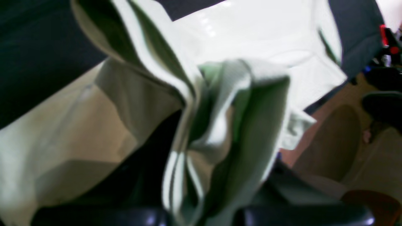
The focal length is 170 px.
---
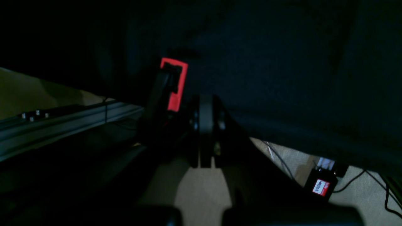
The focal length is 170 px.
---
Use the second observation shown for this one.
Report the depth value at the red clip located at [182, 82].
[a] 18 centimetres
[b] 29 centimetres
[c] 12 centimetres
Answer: [a] 18 centimetres
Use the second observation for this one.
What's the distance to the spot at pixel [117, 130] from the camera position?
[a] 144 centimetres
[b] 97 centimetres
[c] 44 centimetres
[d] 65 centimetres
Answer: [d] 65 centimetres
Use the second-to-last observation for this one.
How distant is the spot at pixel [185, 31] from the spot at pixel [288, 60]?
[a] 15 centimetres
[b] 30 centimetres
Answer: [a] 15 centimetres
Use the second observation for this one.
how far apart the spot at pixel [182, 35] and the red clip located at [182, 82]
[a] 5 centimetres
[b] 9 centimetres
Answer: [a] 5 centimetres
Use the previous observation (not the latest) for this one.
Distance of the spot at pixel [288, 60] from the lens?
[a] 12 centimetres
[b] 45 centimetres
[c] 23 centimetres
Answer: [c] 23 centimetres
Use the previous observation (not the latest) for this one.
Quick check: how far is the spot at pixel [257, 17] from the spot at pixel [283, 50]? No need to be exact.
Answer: 6 centimetres
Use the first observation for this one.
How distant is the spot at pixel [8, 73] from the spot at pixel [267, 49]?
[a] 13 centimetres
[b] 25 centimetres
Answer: [b] 25 centimetres
